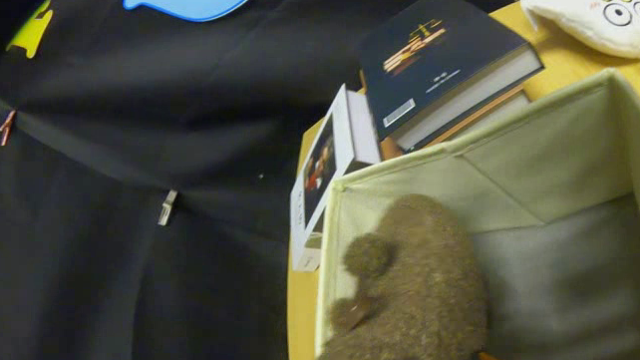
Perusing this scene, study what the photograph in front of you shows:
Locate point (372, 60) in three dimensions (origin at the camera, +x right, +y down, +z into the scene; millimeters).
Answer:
(57, -186, 414)

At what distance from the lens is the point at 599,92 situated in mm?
107

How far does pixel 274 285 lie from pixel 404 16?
90.1cm

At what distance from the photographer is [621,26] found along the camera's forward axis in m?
0.187

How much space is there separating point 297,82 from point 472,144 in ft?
2.124

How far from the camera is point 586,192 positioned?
0.610ft

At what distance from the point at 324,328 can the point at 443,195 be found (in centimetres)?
13.1

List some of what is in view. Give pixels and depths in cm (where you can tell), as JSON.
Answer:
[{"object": "brown fuzzy shoe", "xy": [416, 297]}, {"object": "white plush toy", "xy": [600, 8], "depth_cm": 19.8}]

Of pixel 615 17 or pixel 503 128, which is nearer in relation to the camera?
pixel 503 128

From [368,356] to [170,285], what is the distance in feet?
2.926

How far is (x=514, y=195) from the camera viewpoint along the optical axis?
0.205 metres

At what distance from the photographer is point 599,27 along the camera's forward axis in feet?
0.686

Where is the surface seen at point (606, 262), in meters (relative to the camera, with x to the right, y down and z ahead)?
(0.222, 0.070, 0.176)

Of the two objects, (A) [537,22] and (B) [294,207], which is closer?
(A) [537,22]

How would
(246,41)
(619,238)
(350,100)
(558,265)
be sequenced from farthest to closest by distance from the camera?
(246,41) > (350,100) > (558,265) > (619,238)

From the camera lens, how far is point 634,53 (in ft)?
0.643

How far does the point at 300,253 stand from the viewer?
1.647 feet

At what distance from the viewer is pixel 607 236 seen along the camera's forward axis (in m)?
0.184
